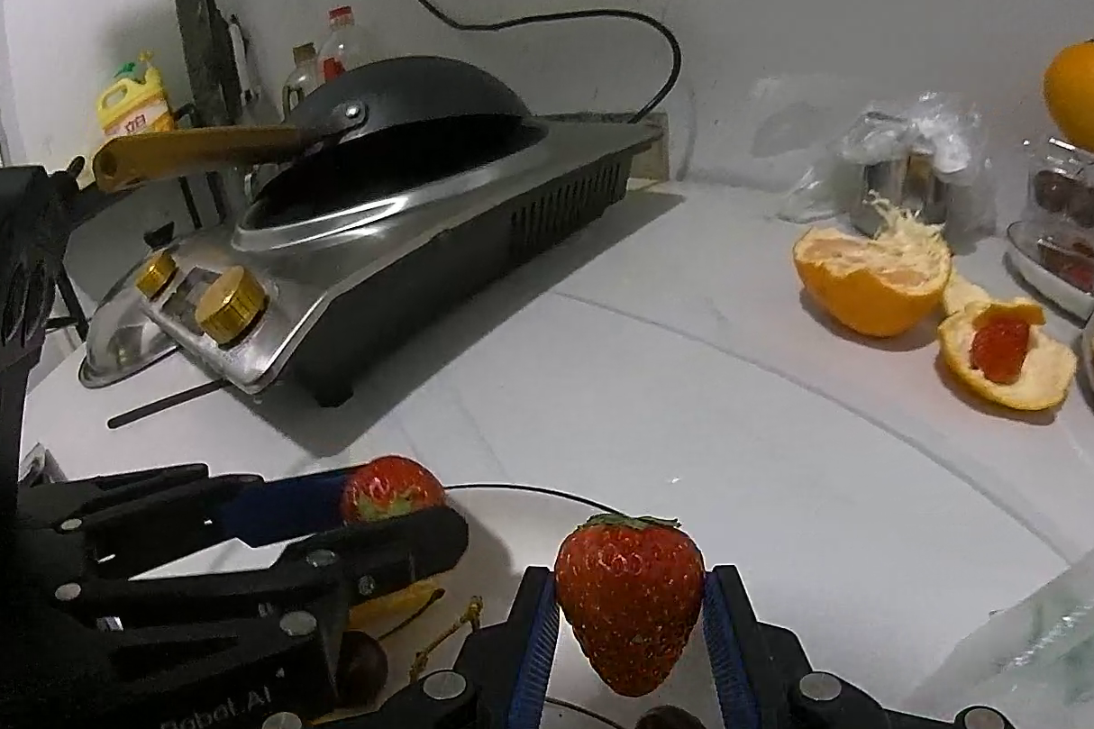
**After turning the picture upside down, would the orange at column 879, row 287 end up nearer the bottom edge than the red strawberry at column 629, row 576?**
yes

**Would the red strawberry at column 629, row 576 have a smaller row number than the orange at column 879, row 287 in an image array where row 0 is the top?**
no

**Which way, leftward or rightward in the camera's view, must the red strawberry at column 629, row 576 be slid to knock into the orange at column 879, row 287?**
rightward

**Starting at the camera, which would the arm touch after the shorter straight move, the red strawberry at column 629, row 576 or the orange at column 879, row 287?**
the red strawberry

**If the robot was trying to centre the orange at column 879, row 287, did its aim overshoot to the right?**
no

